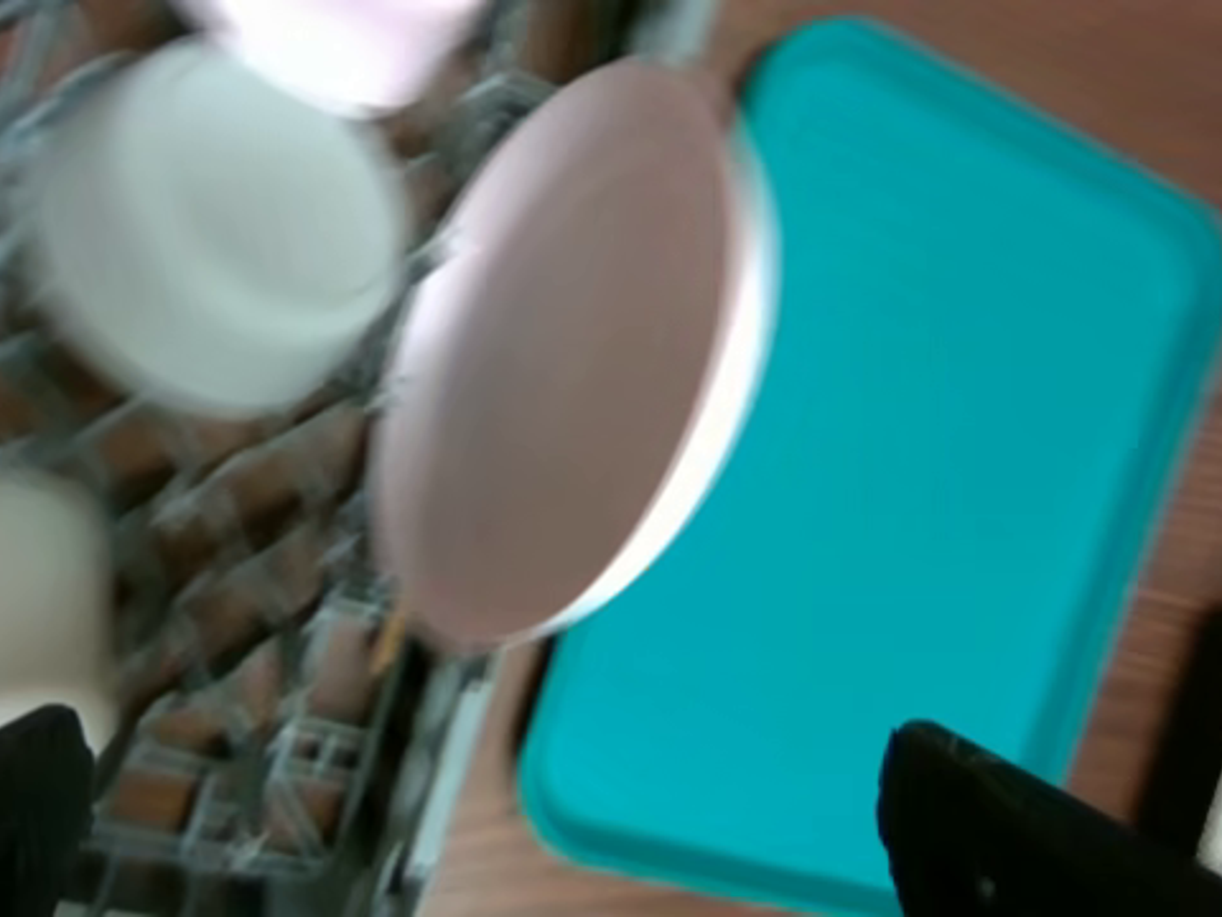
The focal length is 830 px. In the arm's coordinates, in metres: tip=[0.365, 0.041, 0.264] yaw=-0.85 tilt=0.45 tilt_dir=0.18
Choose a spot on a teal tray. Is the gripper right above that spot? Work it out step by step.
Teal tray: at (884, 587)
Where the gripper would land: (337, 491)
Error right in the picture ≈ 0.278 m
Error up in the picture ≈ -0.054 m
Picture right, in the arm's axes = (cos(yaw), sin(yaw)) = (cos(-0.85), sin(-0.85)) = (0.660, -0.751)
Picture up, in the arm's axes = (-sin(yaw), cos(yaw)) = (0.751, 0.660)
Move = error right × picture right + error up × picture up = 0.278 × (0.660, -0.751) + (-0.054) × (0.751, 0.660) = (0.143, -0.244) m
Goal = tip + move = (0.365, 0.041) + (0.143, -0.244) = (0.508, -0.203) m
Length of the move = √(0.143² + (-0.244)²) = 0.283 m
Lined up (within 0.02 m)? 0.283 ≥ 0.02, so no
